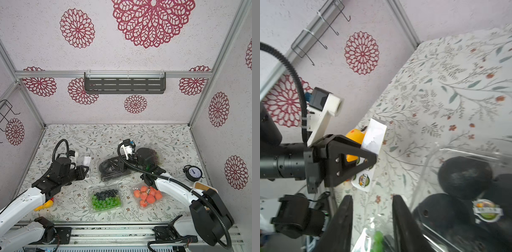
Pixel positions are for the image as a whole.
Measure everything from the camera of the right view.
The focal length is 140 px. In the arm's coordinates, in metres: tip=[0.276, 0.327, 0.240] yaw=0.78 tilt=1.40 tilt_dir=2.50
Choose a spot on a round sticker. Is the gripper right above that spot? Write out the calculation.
Round sticker: pixel (487, 210)
Where the gripper would land: (454, 247)
Error right in the image ≈ 0.049 m
Error up in the image ≈ 0.023 m
Image right, in the arm's axes = (cos(yaw), sin(yaw)) = (cos(0.78), sin(0.78)) = (0.711, 0.703)
Image up, in the arm's axes = (-sin(yaw), cos(yaw)) = (-0.703, 0.711)
Move = error right · image right + error up · image up = 0.049 · (0.711, 0.703) + 0.023 · (-0.703, 0.711) = (0.019, 0.051) m
Target = tip + move = (0.276, 0.327) + (0.019, 0.051) = (0.295, 0.378) m
Length of the move = √(0.019² + 0.051²) = 0.054 m
Lined up (within 0.02 m)? 0.054 ≥ 0.02, so no
